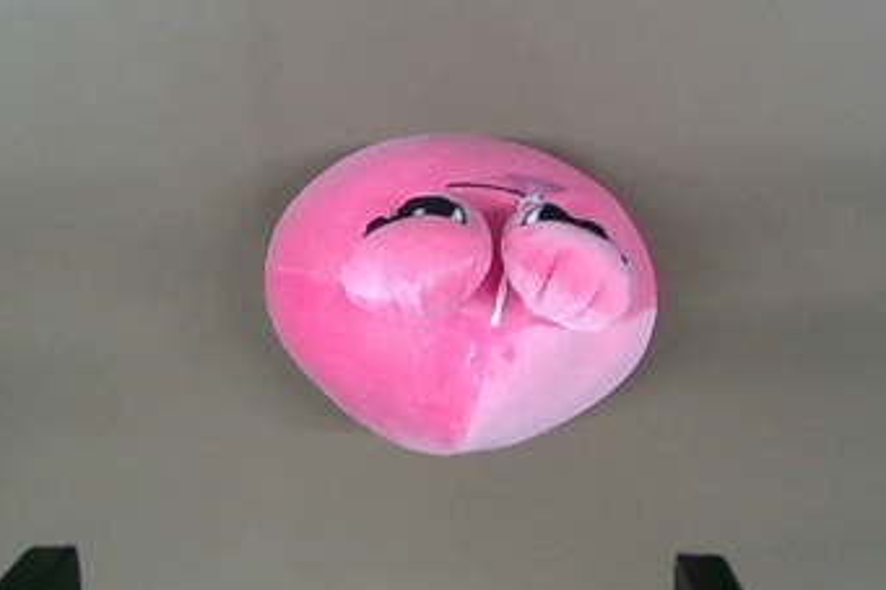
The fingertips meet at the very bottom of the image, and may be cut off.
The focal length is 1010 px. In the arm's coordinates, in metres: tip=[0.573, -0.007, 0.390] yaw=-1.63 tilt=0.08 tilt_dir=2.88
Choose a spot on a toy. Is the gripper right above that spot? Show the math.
Toy: at (458, 287)
Where the gripper would land: (428, 275)
Offset right in the image ≈ 0.010 m
Offset up in the image ≈ -0.006 m
Image right, in the arm's axes = (cos(yaw), sin(yaw)) = (cos(-1.63), sin(-1.63)) = (-0.059, -0.998)
Image up, in the arm's axes = (-sin(yaw), cos(yaw)) = (0.998, -0.059)
Move = offset right × image right + offset up × image up = 0.010 × (-0.059, -0.998) + (-0.006) × (0.998, -0.059) = (-0.007, -0.010) m
Goal = tip + move = (0.573, -0.007) + (-0.007, -0.010) = (0.566, -0.017) m
Distance to move = √((-0.007)² + (-0.010)²) = 0.012 m
Lined up (within 0.02 m)? 0.012 < 0.02, so yes
